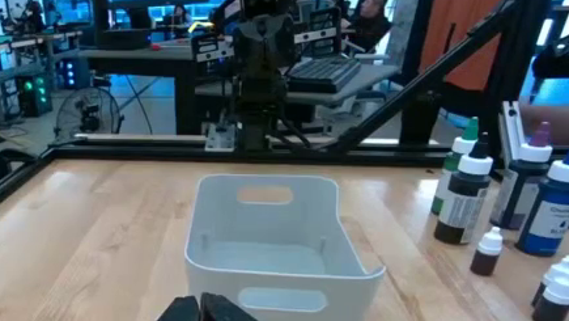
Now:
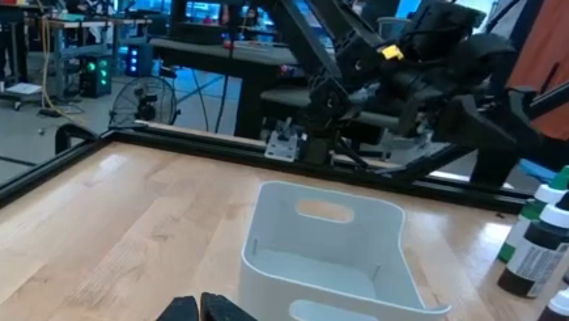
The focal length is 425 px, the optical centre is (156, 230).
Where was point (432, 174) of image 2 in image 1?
[363, 142]
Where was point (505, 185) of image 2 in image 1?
[430, 141]
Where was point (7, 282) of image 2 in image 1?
out of view
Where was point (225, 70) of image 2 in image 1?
[156, 71]
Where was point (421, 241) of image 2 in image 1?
[362, 208]
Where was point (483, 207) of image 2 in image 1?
[414, 166]
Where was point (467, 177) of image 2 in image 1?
[396, 139]
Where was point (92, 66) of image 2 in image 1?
[29, 85]
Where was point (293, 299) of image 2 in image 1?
[241, 288]
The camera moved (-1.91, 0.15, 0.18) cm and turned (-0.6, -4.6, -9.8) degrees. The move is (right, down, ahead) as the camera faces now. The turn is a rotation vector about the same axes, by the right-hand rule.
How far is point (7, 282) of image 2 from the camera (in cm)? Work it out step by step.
Same point in image 1: out of view, so can't triangulate
Depth by eye ≈ 39.1 cm
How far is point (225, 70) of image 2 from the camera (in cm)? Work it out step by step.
Same point in image 1: (156, 71)
Lens distortion: small
Without the rotation = (156, 71) rotated by (0.6, 4.6, 9.8) degrees = (218, 70)
Shift in x = 218 − 225 = -7 px, too small to triangulate
Depth by eye ≈ 113.8 cm
